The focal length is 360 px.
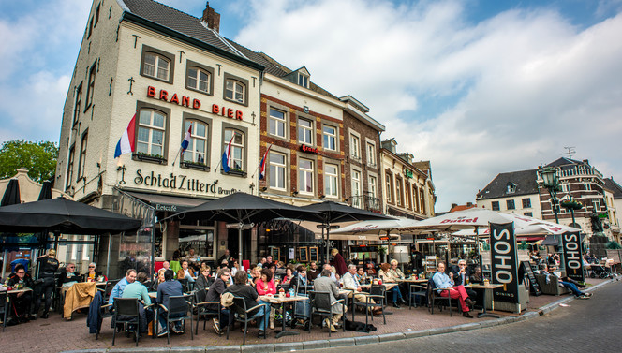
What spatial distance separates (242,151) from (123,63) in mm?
5821

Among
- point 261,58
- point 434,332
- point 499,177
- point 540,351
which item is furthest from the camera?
point 499,177

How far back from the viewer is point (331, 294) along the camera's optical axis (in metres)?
7.55

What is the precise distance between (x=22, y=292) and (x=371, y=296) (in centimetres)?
821

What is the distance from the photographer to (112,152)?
1301 cm

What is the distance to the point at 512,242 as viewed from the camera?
9.29 meters

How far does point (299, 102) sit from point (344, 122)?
12.1 feet

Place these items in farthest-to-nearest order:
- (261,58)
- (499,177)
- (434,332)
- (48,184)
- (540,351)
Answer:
(499,177), (261,58), (48,184), (434,332), (540,351)

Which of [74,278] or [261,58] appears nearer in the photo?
[74,278]

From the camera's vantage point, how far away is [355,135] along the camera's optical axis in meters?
23.3

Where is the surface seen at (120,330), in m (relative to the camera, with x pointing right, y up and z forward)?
(-3.96, -3.19, 7.53)

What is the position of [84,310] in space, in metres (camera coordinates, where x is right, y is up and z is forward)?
(-6.01, -3.56, 9.63)

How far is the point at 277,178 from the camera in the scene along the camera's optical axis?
1811cm

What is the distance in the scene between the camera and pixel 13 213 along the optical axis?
851 centimetres

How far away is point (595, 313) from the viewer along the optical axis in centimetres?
945

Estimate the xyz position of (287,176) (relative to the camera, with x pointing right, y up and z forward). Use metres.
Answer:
(-1.21, 0.00, 18.38)

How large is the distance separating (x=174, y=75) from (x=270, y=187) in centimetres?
652

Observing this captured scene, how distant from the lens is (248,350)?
6227mm

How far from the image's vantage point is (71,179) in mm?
17656

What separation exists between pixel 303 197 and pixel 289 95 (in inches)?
216

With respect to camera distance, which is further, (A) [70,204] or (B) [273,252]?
(B) [273,252]

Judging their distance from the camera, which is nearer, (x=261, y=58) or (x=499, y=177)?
(x=261, y=58)

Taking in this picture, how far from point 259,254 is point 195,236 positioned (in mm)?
3205
